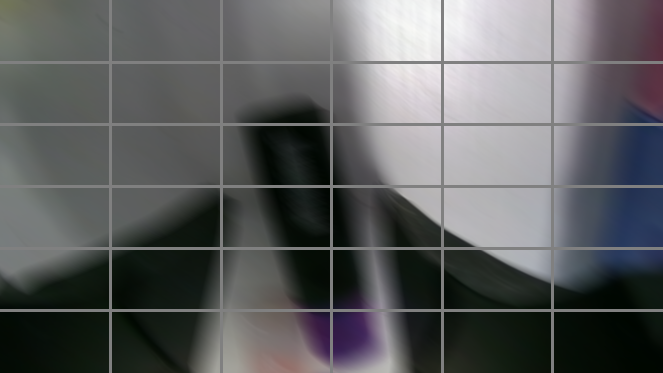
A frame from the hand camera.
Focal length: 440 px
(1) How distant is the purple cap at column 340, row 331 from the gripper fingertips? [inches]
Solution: 2.0 inches
